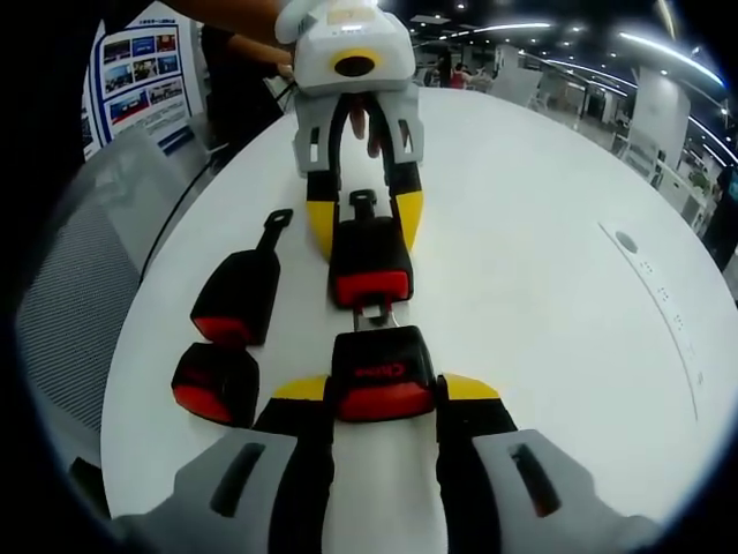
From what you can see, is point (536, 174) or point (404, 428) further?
point (536, 174)

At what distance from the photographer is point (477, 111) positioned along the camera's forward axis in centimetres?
65.8

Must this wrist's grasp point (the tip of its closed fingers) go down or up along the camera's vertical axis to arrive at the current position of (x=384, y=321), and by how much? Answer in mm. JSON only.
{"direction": "up", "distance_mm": 32}

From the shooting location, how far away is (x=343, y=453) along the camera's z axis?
0.322 ft

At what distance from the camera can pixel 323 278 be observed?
180 mm

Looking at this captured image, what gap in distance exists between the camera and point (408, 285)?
14.9 cm

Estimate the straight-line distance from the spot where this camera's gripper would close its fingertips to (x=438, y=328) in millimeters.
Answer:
48

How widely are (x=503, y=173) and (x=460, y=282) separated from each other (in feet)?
0.746

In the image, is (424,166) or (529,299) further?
(424,166)

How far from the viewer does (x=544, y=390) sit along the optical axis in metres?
0.108

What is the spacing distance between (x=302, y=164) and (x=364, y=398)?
0.513 ft

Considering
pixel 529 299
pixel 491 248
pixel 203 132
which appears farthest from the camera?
pixel 203 132

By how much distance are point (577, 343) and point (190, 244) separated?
0.390 metres

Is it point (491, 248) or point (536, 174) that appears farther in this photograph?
point (536, 174)

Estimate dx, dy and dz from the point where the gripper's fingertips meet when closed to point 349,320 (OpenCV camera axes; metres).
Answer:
(-0.021, -0.031, 0.028)

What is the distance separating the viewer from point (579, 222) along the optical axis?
0.216m

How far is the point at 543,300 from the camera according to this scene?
0.496ft

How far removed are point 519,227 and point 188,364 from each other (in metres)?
0.287

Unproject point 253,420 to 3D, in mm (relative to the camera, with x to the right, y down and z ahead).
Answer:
(-70, 84, 106)

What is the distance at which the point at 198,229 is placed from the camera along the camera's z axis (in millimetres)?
250

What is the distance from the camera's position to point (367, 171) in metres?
0.304

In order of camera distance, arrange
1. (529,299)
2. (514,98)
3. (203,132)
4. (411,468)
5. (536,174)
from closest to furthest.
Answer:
(411,468) < (529,299) < (536,174) < (514,98) < (203,132)

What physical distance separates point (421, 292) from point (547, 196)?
24.0 cm

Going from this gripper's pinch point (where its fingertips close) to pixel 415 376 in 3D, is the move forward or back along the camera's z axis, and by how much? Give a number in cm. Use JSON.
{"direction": "back", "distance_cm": 2.4}

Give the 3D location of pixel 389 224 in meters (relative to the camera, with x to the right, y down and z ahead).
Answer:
(0.009, -0.035, 0.177)

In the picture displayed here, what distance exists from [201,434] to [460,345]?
17.5 cm

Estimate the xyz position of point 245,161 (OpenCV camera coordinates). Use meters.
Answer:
(-0.274, -0.230, 0.415)
